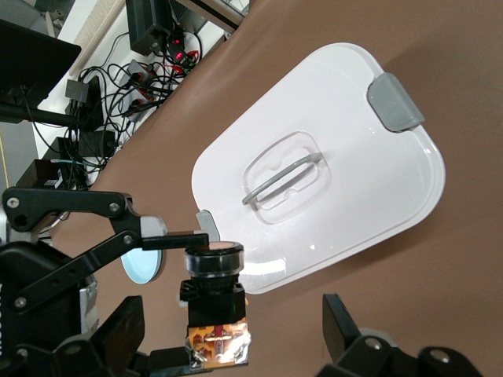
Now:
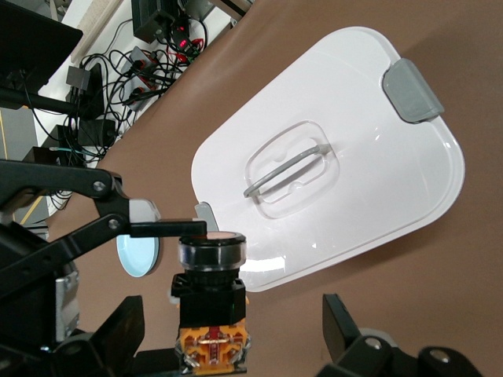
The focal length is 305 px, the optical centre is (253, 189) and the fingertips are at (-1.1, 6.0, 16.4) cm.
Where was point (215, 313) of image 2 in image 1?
[219, 313]
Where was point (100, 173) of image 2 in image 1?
[114, 195]
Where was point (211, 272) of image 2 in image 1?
[213, 278]
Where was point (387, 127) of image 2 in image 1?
[373, 136]
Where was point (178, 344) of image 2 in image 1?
[187, 342]
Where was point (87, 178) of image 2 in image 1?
[104, 201]
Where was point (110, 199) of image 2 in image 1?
[123, 217]
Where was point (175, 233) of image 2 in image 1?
[181, 245]
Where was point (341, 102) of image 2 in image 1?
[330, 113]
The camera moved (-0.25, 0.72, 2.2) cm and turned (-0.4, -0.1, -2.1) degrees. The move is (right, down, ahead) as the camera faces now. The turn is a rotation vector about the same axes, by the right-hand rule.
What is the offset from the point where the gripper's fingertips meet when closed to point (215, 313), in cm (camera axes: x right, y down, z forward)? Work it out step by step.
In image 1: (219, 313)
Lens distortion: small
With the camera's turn undone = (219, 313) rotated by (0.4, 0.1, 2.1) degrees = (215, 309)
Parallax in y = 309 - 313 = -4 px, too small to triangulate
Estimated depth ≈ 14.7 cm
Right of the camera = (x - centre x) * depth / focal length = (215 - 253) * 14.7 / 305 = -1.8 cm
Down from the camera = (y - centre y) * depth / focal length = (313 - 189) * 14.7 / 305 = 6.0 cm
Offset = (right, down, depth) - fingertips = (-1.8, 6.0, 14.7) - (-1.1, 6.0, 16.4) = (-0.7, 0.0, -1.7) cm
If I closed now, would that point be between the fingertips? yes
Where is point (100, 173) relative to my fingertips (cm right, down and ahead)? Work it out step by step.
In image 1: (114, 195)
Lens distortion: small
With the camera's turn undone = (114, 195) rotated by (0.4, 0.1, 2.1) degrees = (115, 188)
Parallax in x = 115 - 100 = 15 px
Pixels from centre = 115 - 253 = -138 px
Depth = (focal length * move right - pixels from centre * move ahead) / parallax = (305 * (-0.25) - (-138) * 2.2) / 15 = (-76.25 - (-303.6)) / 15 = 227.35 / 15 = 15.2 cm
Right of the camera = (x - centre x) * depth / focal length = (100 - 253) * 15.2 / 305 = -7.6 cm
Down from the camera = (y - centre y) * depth / focal length = (173 - 189) * 15.2 / 305 = -0.8 cm
Offset = (right, down, depth) - fingertips = (-7.6, -0.8, 15.2) - (-1.1, 6.0, 16.4) = (-6.5, -6.8, -1.2) cm
If I closed now, would that point be between the fingertips? no
